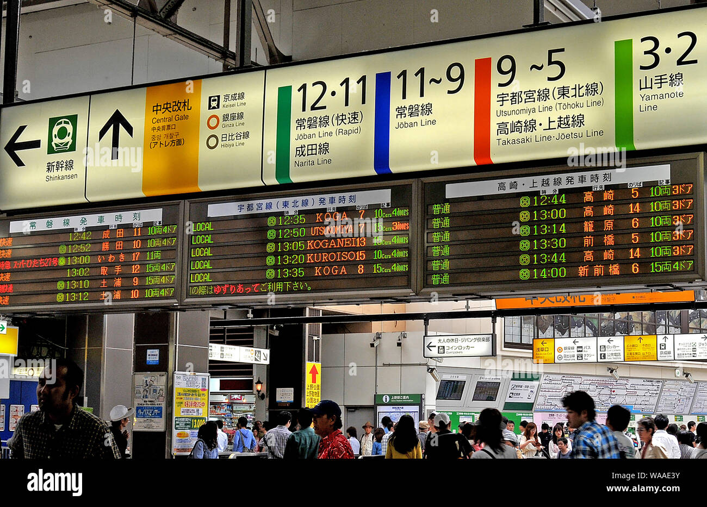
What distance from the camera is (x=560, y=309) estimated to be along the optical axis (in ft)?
32.1

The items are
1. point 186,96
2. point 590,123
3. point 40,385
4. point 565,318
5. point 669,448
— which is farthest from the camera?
point 565,318

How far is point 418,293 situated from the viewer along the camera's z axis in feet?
15.7

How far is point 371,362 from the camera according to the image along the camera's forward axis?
22.7 meters

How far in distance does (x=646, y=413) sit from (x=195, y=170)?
80.1 feet

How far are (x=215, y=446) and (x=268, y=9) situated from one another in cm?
473

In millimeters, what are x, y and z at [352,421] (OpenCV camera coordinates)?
(-36, 4474, 22688)

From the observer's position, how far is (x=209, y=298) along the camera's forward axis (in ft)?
17.5

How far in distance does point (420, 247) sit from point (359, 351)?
18251 mm

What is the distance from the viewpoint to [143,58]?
995cm

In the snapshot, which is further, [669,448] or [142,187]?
[669,448]

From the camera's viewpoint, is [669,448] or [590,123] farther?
[669,448]

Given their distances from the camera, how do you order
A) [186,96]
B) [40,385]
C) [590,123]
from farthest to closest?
[186,96] > [590,123] > [40,385]

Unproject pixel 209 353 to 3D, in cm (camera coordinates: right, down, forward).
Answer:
(-219, 152, 1298)

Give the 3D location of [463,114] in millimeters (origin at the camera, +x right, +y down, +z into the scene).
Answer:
(624, -786, 4848)

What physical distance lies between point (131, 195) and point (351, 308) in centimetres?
1715

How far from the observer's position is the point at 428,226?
4887 mm

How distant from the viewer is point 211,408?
793 inches

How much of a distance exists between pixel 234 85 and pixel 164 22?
2413 mm

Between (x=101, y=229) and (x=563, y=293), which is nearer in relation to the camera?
(x=563, y=293)

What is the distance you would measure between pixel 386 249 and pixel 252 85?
1.44 metres

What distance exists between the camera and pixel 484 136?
15.7ft

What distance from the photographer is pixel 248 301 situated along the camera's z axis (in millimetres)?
5223
